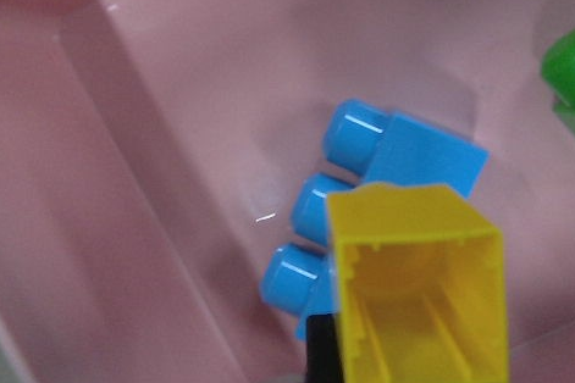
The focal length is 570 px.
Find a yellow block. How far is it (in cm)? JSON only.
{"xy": [418, 253], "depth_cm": 14.6}
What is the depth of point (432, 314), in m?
0.141
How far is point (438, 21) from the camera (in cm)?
23.3
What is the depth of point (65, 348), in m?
0.171
